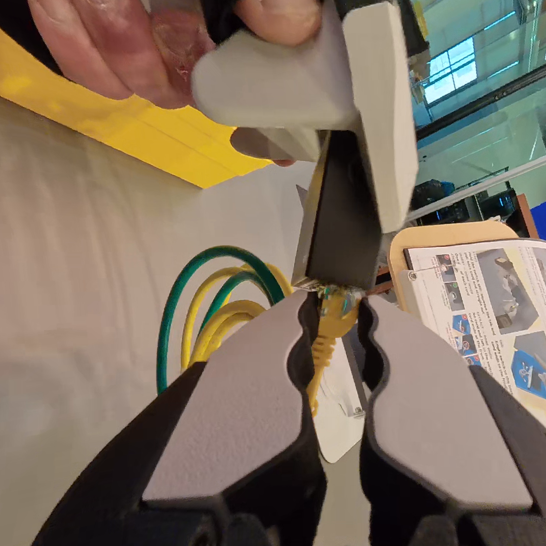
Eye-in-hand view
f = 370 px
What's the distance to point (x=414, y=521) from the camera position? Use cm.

It's about 6.0cm away.

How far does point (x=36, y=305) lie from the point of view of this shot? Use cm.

I'd say 27.3cm.

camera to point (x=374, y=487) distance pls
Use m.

Its depth is about 0.067m.

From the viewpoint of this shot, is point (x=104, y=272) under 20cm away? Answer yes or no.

no

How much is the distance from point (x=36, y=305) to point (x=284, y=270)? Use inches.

That's roughly 13.4in.

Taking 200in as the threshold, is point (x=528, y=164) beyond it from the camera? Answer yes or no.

no

